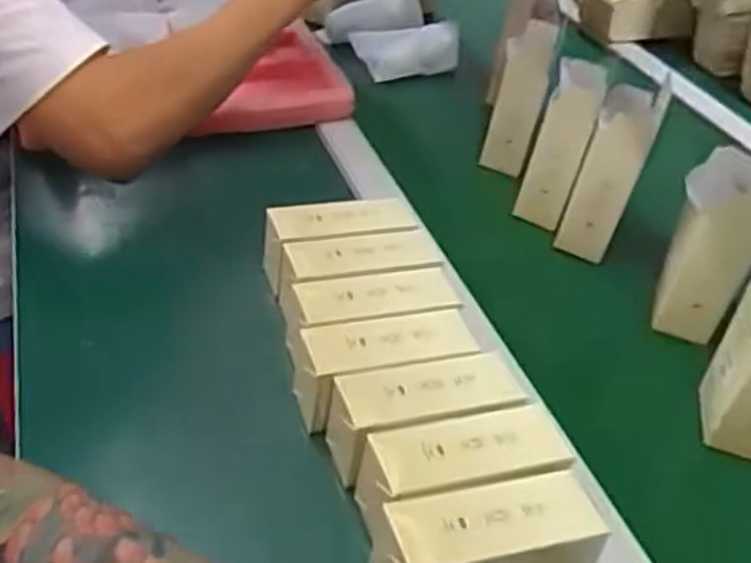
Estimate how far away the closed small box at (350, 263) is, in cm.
59.2
